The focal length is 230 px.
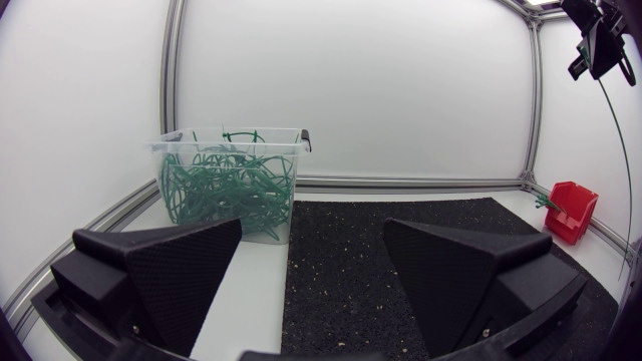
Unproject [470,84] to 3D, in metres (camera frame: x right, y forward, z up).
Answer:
(0.522, 0.580, 0.259)

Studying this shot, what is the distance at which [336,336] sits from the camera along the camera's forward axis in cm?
18.6

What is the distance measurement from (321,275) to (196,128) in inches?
15.75

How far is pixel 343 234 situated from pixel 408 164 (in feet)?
1.216

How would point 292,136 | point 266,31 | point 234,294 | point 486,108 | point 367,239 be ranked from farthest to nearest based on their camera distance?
point 486,108, point 266,31, point 292,136, point 367,239, point 234,294

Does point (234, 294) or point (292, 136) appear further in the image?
point (292, 136)

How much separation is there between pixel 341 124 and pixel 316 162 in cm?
12.6

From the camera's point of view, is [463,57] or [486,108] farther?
[486,108]

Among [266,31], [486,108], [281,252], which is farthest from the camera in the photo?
[486,108]

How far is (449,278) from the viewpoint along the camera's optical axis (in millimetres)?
56

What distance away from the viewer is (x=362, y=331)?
0.191 meters

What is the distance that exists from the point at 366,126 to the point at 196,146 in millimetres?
454

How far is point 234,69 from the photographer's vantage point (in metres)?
0.555

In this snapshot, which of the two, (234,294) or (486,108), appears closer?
(234,294)

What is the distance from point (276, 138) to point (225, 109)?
21.9 centimetres

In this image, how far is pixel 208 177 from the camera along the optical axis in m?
0.323

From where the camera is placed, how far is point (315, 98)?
1.925 ft

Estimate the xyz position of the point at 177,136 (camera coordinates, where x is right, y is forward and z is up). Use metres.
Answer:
(-0.285, 0.420, 0.057)

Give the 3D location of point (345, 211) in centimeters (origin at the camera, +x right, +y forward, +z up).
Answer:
(7.2, 47.5, -10.1)

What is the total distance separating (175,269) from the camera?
0.059 meters

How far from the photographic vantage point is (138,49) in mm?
377

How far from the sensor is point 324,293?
251mm

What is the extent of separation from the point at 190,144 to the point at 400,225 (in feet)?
0.988
